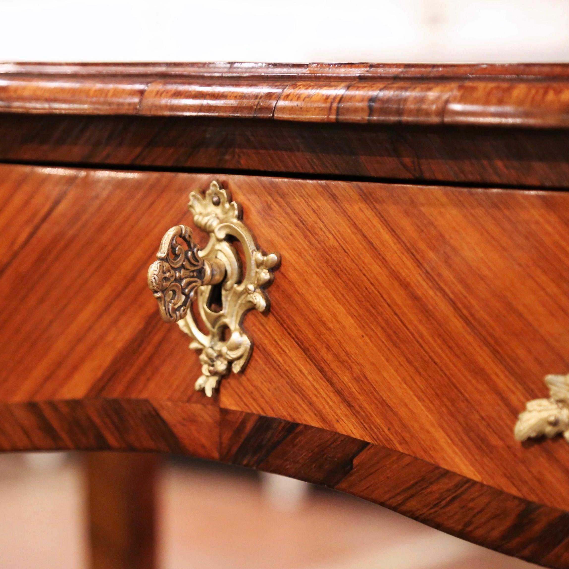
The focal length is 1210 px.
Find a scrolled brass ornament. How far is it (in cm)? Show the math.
Location: (210, 272)
Endpoints: (210, 184), (212, 394)
Span in the image = sqrt((212 - 210)^2 + (394 - 184)^2) = 210 px
Physical span: about 9.3 cm
Distance from the camera = focal length * physical span / span in the image = 1210 * 9.3 / 210 = 53.6 cm
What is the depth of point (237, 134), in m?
0.528
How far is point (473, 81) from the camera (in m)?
0.466
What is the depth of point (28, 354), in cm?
60.6
